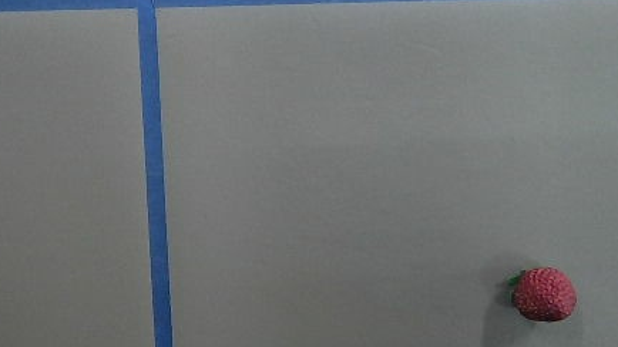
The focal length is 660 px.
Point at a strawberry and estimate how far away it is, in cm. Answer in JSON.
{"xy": [544, 296], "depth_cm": 35.1}
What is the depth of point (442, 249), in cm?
37.2
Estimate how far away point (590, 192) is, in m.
0.376
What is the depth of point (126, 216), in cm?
35.7
